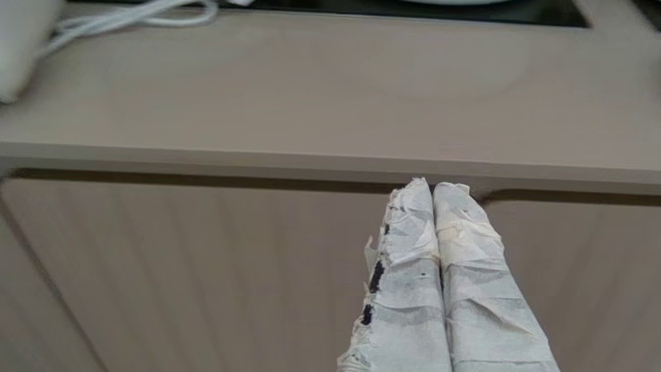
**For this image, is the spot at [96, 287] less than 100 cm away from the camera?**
yes

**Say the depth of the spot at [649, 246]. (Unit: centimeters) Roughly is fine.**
45

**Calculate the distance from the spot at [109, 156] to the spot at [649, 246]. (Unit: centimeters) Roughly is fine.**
47

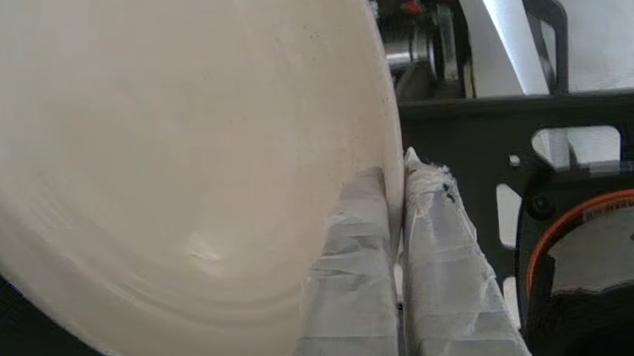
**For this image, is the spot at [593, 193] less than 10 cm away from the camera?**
no

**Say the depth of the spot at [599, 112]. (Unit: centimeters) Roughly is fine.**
22

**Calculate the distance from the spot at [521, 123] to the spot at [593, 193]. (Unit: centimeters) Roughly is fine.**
4

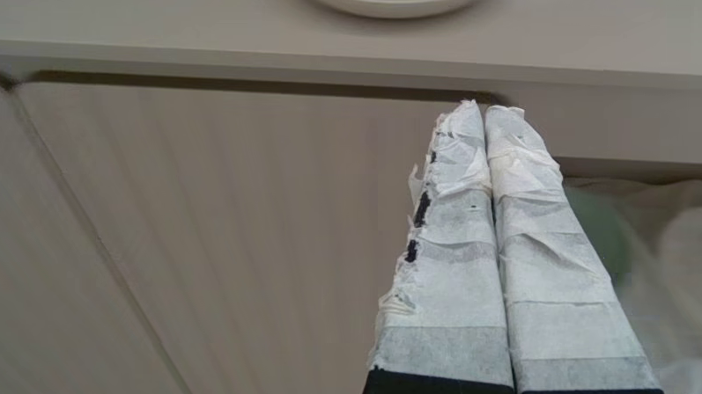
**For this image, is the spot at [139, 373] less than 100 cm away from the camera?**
yes

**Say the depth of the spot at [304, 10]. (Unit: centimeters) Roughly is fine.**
47

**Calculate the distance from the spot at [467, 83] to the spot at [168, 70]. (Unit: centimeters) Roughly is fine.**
23

